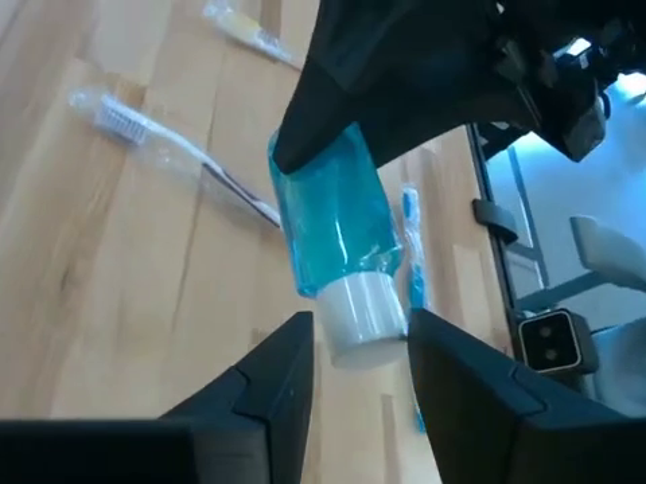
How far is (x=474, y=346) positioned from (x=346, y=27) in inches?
3.98

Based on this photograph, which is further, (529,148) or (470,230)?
(529,148)

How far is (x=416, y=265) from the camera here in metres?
0.332

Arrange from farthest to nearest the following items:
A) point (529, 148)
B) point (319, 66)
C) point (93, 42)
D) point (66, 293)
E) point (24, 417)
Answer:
point (529, 148) > point (93, 42) > point (66, 293) > point (24, 417) > point (319, 66)

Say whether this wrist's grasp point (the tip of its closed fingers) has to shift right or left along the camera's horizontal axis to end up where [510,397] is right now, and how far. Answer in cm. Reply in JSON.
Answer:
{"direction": "right", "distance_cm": 1.7}

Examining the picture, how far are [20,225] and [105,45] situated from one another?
138 millimetres

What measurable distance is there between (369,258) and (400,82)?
0.258ft

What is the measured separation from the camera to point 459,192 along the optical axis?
42.3 centimetres

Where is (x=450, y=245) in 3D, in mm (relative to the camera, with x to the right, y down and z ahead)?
(111, 3, 378)

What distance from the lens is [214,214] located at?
10.54 inches

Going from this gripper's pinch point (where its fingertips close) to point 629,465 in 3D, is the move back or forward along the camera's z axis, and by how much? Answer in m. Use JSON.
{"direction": "back", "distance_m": 0.069}

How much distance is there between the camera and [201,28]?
332 millimetres

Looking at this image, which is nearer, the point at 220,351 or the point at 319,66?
the point at 319,66

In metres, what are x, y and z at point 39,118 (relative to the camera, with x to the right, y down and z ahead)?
(-0.154, -0.067, 0.236)

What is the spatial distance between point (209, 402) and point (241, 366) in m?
0.012

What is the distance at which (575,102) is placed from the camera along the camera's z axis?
162 mm

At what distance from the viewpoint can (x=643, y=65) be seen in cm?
12.5

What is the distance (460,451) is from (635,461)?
0.041 meters

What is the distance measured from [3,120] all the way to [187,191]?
0.098m

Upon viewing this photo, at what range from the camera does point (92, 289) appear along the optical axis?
0.212 m

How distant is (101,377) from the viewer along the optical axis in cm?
19.8

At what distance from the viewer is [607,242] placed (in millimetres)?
744

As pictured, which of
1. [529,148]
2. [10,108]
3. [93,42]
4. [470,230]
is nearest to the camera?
[10,108]

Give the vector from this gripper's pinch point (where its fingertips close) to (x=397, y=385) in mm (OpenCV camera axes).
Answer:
(38, 74, 174)

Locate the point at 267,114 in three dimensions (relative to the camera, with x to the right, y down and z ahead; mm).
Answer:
(-42, -96, 329)

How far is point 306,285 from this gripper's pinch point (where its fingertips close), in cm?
2.0

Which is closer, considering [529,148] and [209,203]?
[209,203]
